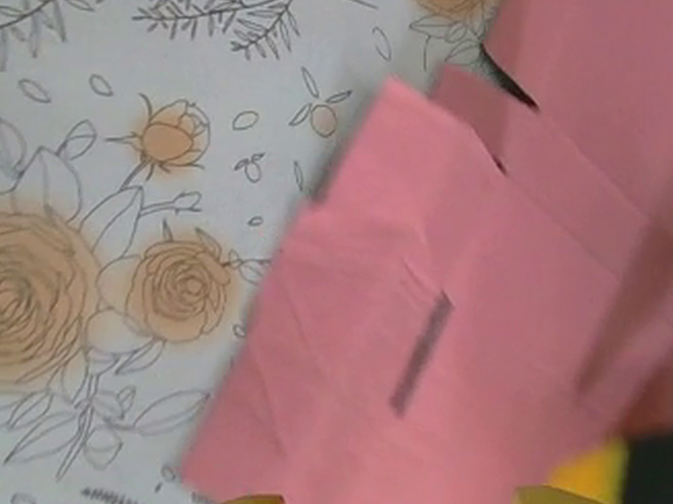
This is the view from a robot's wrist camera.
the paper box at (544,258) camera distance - 27.5 centimeters
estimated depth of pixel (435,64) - 26.0 centimeters
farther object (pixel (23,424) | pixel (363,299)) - Pixel (363,299)
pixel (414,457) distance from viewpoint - 24.8 centimeters
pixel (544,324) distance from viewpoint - 27.6 centimeters
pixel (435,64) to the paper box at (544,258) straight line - 7.6 centimeters
